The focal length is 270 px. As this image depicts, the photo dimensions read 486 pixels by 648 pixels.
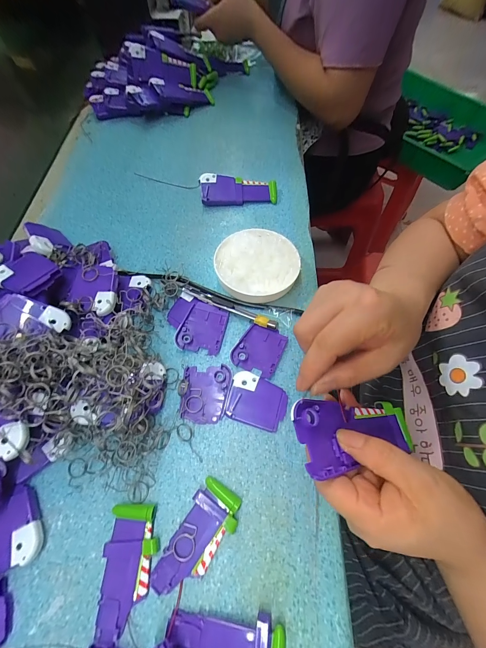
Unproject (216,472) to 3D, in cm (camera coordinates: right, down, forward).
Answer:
(-2.6, 14.5, 26.2)

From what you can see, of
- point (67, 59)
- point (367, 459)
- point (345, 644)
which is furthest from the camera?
point (67, 59)

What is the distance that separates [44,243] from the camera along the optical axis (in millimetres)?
344

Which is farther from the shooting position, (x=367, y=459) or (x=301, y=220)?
(x=301, y=220)

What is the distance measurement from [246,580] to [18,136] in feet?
5.577

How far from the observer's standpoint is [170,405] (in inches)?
11.46

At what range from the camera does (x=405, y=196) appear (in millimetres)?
1158

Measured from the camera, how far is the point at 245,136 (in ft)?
1.610

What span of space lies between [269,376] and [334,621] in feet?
0.667

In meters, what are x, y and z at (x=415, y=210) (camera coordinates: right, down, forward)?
(0.875, -0.576, 1.363)

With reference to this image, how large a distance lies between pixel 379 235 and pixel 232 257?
1.164 meters

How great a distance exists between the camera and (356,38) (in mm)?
428

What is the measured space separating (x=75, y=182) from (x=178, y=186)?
6.76 inches

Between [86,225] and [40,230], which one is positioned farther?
[86,225]

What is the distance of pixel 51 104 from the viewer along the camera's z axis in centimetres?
100.8

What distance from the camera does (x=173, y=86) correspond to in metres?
0.525

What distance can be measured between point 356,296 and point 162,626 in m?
0.297

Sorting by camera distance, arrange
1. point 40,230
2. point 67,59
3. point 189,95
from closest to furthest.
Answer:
point 40,230 → point 189,95 → point 67,59

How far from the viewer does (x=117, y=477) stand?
25.9 cm

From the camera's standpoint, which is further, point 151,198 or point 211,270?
point 151,198

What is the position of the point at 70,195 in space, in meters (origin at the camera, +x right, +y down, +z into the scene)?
(-0.276, -0.206, 0.432)

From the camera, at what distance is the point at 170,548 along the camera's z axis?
231 millimetres

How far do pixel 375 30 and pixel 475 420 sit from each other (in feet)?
1.987
